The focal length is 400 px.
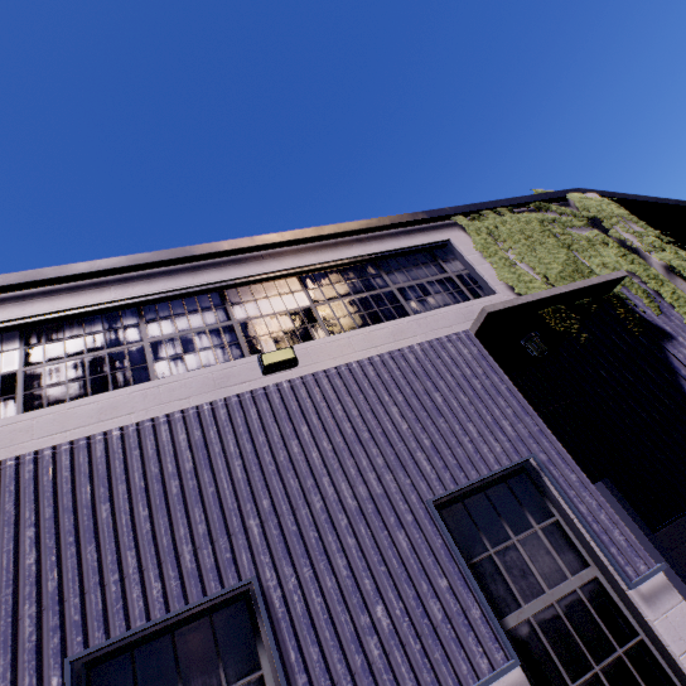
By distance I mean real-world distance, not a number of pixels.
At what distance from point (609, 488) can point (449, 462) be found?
444 cm

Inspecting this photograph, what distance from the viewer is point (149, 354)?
17.1 ft

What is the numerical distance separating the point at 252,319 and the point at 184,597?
3.50 metres

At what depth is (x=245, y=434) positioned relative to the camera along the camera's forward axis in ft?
15.1

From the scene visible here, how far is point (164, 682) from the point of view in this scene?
3.29m

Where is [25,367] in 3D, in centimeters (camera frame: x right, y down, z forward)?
(-393, 30, 480)

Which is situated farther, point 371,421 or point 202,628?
point 371,421

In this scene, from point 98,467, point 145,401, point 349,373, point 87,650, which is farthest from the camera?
point 349,373

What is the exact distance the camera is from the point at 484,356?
19.6 ft

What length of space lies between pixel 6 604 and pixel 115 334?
310 cm

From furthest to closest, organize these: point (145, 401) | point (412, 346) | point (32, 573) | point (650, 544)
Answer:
1. point (650, 544)
2. point (412, 346)
3. point (145, 401)
4. point (32, 573)

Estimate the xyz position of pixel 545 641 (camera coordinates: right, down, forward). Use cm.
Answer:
(194, 287, 399)

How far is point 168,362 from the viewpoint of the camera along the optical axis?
5.18 metres

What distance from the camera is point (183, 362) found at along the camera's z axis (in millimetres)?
5221

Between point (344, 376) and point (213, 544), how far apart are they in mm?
2470

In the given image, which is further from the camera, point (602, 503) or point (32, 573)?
point (602, 503)

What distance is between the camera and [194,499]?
160 inches

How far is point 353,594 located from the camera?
3809 mm

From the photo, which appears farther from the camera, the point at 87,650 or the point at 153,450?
the point at 153,450

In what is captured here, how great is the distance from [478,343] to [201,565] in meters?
4.60

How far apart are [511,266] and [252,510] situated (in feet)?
19.3

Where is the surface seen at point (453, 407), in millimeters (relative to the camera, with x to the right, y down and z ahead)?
(1417, 842, 5316)

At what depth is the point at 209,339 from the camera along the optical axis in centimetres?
552
